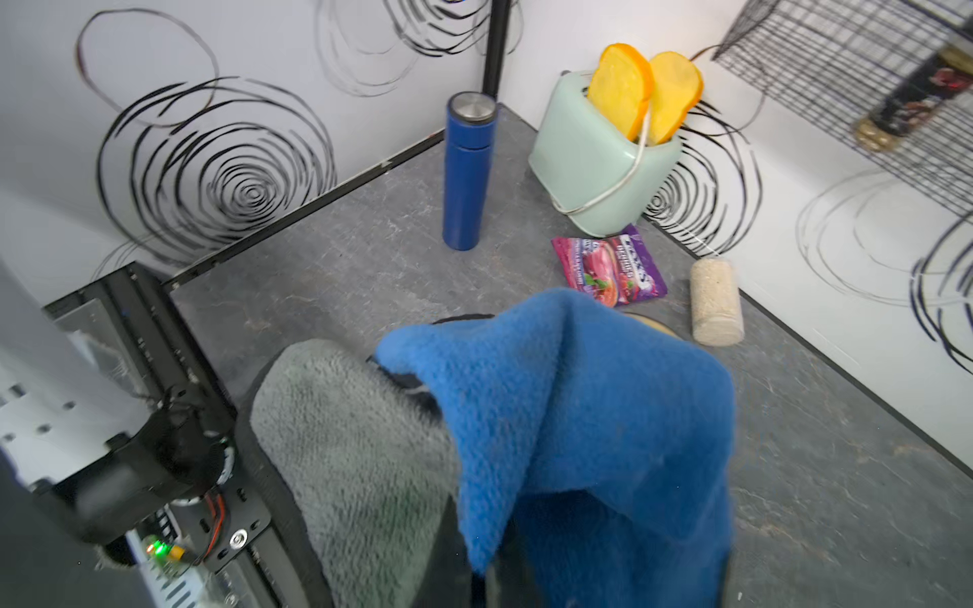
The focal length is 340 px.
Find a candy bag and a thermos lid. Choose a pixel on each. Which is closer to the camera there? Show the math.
Candy bag: at (609, 269), depth ≈ 54.1 cm
Thermos lid: at (471, 106), depth ≈ 39.4 cm
Compare the depths: 39.4 < 54.1
Answer: thermos lid
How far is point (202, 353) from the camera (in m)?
0.459
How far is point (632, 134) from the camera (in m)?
0.487
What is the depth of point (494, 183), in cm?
65.4
